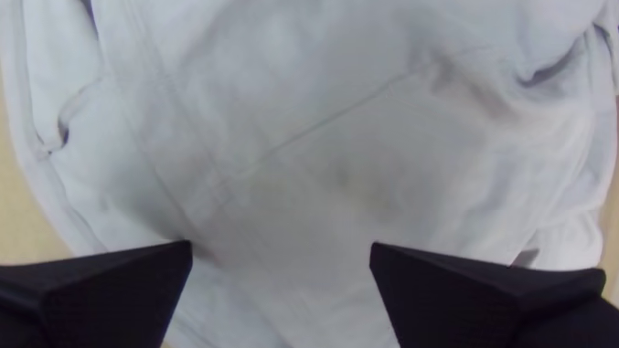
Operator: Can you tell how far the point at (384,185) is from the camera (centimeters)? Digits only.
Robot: 16.2
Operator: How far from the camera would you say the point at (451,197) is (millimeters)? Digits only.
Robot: 169
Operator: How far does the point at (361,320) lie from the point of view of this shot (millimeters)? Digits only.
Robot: 162
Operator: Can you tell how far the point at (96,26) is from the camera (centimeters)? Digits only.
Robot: 11.2
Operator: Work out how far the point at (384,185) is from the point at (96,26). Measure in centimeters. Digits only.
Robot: 16.6
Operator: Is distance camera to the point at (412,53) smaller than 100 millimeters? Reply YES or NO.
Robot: NO
